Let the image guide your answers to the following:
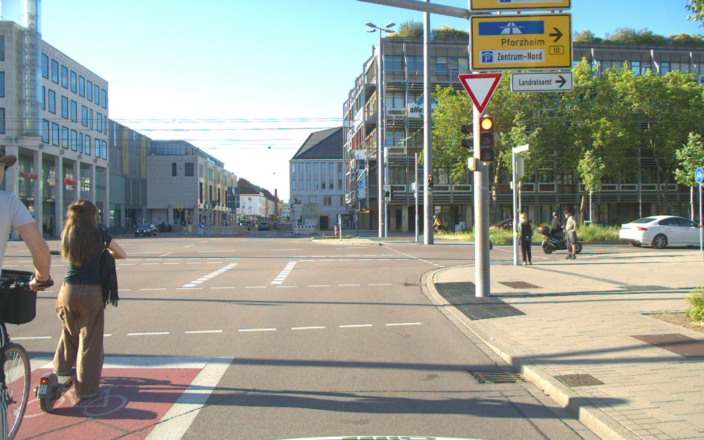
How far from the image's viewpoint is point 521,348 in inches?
266

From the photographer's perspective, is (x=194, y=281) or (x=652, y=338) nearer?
(x=652, y=338)

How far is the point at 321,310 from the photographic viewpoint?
9657mm

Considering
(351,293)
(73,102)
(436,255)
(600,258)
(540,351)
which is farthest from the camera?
(73,102)

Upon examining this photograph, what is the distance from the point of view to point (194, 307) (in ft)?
32.3

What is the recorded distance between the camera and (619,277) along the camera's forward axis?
13822mm

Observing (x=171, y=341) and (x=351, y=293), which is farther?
(x=351, y=293)

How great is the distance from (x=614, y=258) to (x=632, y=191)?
55.6m

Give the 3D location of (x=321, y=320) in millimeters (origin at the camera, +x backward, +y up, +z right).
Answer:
(-8756, -1467, -544)

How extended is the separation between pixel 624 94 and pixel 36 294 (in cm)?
6618

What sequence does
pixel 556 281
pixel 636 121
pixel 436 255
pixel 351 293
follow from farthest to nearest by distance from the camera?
1. pixel 636 121
2. pixel 436 255
3. pixel 556 281
4. pixel 351 293

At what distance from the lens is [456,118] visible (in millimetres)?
66370

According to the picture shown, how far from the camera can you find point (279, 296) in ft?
37.2

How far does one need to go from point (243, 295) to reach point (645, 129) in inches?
2712

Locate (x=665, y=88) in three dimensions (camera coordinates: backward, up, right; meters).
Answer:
(-57.72, 11.89, 30.02)

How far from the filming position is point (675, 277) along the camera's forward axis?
13.5m

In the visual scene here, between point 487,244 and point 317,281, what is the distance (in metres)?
16.3

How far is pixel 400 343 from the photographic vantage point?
24.0 ft

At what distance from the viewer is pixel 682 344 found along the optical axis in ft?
21.6

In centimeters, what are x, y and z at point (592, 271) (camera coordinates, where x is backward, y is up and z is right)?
(-1557, -137, 618)

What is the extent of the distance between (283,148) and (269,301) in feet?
89.2

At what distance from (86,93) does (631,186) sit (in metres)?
70.1

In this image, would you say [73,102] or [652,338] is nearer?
[652,338]
